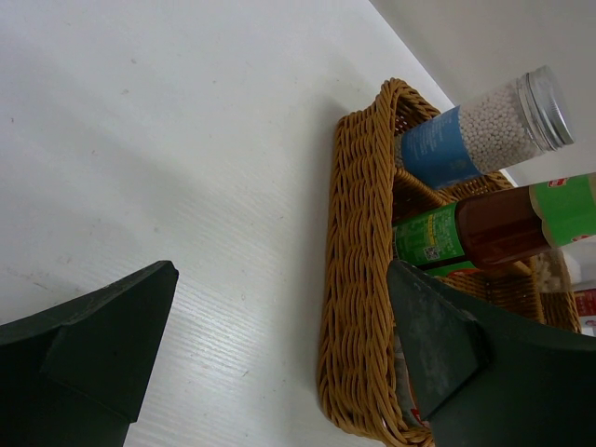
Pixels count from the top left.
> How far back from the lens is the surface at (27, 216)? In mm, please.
169 mm
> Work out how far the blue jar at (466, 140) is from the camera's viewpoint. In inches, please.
10.5 in
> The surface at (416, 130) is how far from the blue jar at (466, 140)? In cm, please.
4.8 cm
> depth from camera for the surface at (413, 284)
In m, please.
0.118 m
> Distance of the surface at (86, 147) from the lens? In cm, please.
19.4 cm
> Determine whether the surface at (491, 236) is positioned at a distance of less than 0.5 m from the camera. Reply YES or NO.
YES
